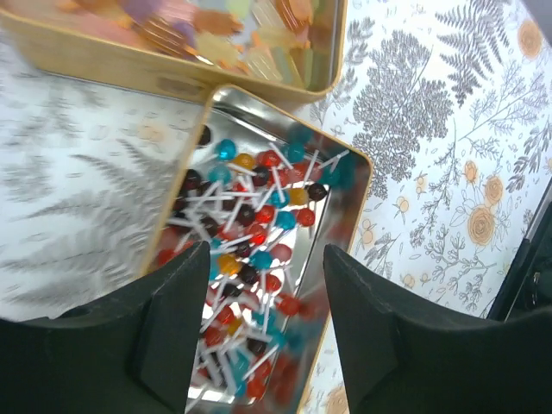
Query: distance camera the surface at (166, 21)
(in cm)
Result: 20.7 centimetres
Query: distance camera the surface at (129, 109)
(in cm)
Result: 21.2 centimetres
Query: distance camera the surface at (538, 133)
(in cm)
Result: 37.4 centimetres
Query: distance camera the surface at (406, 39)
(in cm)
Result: 29.8 centimetres
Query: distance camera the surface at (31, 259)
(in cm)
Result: 19.3 centimetres
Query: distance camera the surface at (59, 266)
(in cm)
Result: 19.8 centimetres
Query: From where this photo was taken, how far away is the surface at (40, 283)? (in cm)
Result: 19.4 centimetres
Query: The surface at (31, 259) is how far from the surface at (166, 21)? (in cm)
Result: 16.3 centimetres
